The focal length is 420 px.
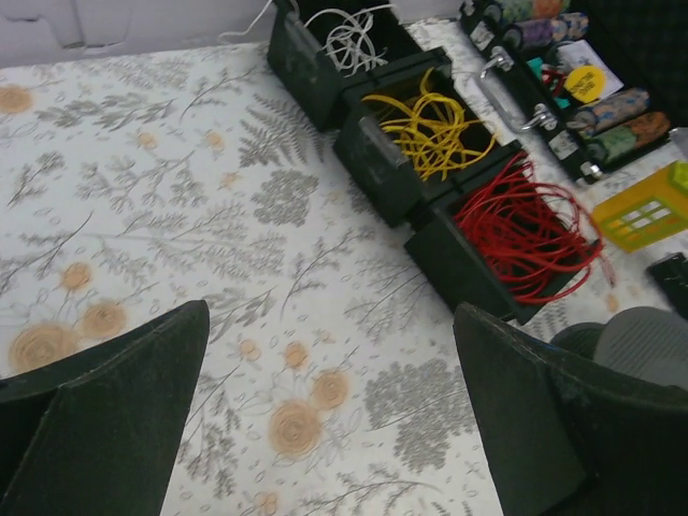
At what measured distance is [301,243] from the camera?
1.236 feet

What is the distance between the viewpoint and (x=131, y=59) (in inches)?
15.38

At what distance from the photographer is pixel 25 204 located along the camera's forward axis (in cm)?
31.4

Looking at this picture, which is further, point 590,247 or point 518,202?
point 518,202

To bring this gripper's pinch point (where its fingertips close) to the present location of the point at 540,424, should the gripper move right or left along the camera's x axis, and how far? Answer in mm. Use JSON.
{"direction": "right", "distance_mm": 45}

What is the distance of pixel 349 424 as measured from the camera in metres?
0.331

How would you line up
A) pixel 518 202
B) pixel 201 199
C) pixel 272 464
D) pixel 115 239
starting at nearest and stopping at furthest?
1. pixel 272 464
2. pixel 115 239
3. pixel 201 199
4. pixel 518 202

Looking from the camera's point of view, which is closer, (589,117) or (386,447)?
(386,447)

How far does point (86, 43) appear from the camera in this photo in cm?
37.6

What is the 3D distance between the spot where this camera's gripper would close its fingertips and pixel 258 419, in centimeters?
19.7

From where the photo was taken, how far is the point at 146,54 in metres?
0.398

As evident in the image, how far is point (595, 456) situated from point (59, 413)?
0.090 m

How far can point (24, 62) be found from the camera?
356 millimetres

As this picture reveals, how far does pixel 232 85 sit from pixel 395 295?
0.261 meters

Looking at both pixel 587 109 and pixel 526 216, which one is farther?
pixel 587 109

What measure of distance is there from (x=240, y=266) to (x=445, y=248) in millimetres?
173

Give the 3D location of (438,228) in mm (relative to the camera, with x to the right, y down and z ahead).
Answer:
(85, -28, 351)

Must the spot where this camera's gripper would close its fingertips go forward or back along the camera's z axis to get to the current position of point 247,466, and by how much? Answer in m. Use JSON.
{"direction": "forward", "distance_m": 0.147}

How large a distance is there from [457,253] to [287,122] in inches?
8.37

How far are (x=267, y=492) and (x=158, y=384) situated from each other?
0.226m

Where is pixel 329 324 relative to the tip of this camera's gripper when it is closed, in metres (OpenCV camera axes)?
(-0.004, 0.034, 0.207)

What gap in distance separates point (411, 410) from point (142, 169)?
30.3 cm

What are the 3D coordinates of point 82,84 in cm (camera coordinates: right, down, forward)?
(-22.2, -15.6, 36.5)

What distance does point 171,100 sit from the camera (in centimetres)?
38.8

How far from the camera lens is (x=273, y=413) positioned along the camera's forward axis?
31.6 cm

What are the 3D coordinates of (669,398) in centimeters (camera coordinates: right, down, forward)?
(5.4, 2.2, 6.8)

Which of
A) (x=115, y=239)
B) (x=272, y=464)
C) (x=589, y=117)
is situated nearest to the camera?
(x=272, y=464)
